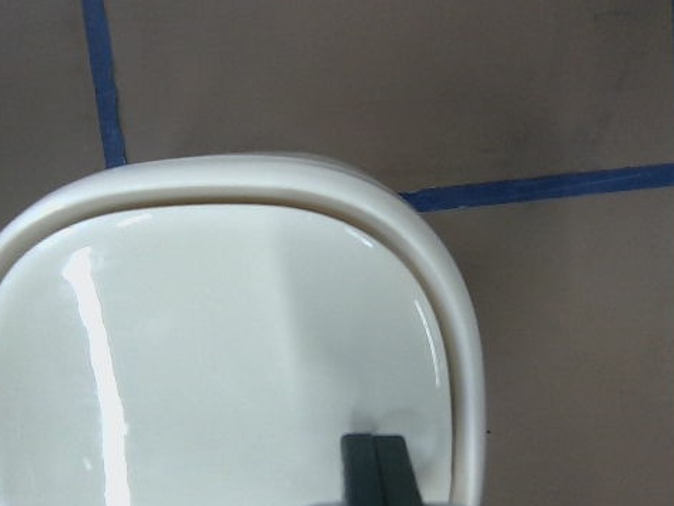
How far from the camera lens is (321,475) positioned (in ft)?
0.591

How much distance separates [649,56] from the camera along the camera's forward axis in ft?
0.875

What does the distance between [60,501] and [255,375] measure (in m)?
0.067

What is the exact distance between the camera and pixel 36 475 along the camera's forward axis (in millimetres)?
182

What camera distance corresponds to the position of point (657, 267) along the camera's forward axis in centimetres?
28.3

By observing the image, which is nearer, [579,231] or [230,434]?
[230,434]

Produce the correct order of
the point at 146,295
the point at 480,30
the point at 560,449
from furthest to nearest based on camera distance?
1. the point at 560,449
2. the point at 480,30
3. the point at 146,295

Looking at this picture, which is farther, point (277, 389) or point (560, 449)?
point (560, 449)

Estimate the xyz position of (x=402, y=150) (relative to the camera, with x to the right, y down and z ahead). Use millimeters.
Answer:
(28, -43, 276)

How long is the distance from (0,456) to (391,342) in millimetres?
112

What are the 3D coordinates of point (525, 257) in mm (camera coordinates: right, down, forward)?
(81, 2, 284)

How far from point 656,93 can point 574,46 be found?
0.039 m

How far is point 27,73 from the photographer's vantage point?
273 millimetres

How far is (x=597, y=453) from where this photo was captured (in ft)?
0.986

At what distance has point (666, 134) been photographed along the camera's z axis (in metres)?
0.272

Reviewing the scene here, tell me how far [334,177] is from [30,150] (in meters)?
0.176

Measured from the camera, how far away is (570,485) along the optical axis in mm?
304

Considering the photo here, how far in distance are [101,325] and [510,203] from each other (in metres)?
0.177

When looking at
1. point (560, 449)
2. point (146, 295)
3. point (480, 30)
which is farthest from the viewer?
point (560, 449)

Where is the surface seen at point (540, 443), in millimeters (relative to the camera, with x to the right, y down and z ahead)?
(92, 86, 300)

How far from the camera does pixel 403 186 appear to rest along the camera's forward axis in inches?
10.99

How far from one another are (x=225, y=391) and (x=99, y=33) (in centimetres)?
17.3

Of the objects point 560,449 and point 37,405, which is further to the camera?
point 560,449
